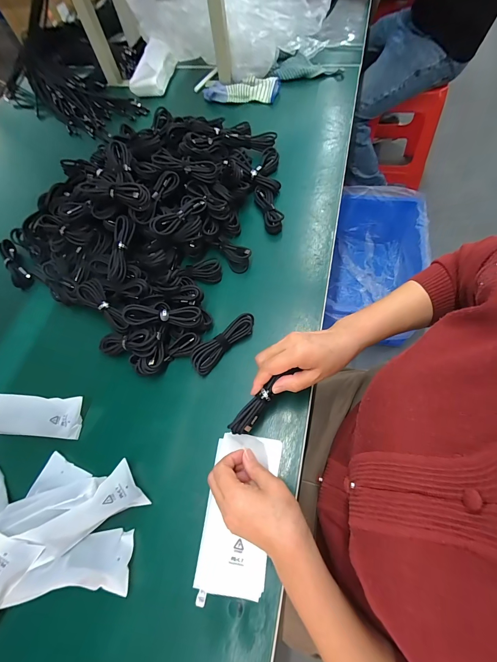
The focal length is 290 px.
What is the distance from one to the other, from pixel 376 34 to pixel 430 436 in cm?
187.9

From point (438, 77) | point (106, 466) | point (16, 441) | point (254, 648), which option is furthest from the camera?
point (438, 77)

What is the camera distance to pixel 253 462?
32.6 centimetres

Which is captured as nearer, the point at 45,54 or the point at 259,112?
the point at 259,112

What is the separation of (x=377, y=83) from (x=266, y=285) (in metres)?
1.250

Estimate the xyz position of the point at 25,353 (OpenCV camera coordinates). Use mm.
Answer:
(-356, 39, 470)

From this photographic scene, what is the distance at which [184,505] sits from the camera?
356 mm

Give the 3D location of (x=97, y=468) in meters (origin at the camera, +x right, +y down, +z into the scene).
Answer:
(-0.201, 0.185, 0.379)

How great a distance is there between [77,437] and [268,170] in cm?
59.8

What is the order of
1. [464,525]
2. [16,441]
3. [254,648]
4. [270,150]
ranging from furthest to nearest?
[270,150] → [16,441] → [254,648] → [464,525]

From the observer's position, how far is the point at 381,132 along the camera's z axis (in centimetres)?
176.3

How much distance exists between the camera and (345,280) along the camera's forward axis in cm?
137.6

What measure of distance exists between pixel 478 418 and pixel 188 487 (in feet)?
1.074

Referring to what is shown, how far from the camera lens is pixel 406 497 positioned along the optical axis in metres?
0.193

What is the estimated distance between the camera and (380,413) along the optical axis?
0.792 ft

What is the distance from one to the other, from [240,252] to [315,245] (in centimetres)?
13.6

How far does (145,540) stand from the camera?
33.7cm

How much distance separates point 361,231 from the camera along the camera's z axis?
4.771 ft

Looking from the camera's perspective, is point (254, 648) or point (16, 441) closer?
point (254, 648)

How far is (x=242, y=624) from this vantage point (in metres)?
0.288

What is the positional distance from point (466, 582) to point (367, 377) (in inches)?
12.89

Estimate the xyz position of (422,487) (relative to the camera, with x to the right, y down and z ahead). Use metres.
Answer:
(0.120, 0.108, 0.189)

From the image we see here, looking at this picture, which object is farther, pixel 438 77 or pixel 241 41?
pixel 438 77
